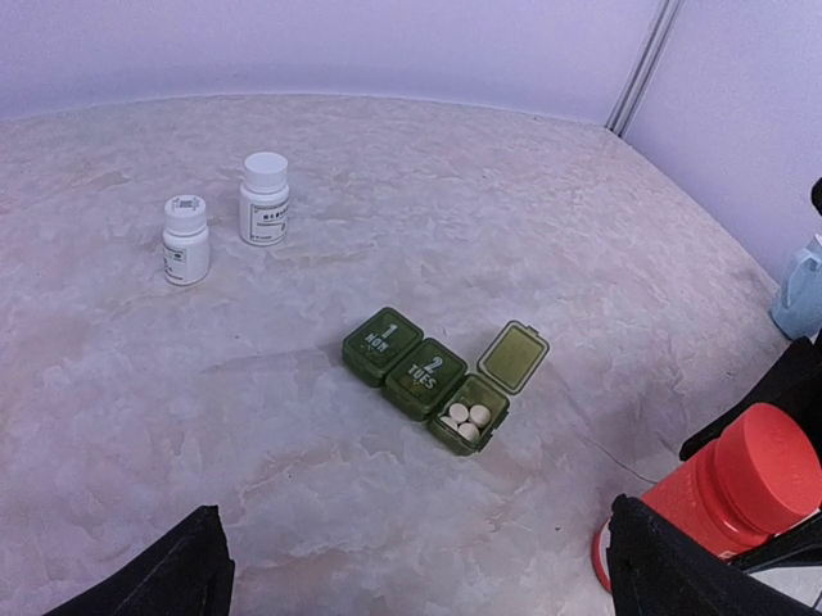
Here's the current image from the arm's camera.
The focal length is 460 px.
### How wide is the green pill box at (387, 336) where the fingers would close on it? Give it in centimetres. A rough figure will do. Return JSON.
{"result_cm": 3}

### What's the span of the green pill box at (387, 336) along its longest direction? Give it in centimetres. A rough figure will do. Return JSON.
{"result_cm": 4}

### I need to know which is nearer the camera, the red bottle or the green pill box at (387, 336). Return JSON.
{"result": "red bottle"}

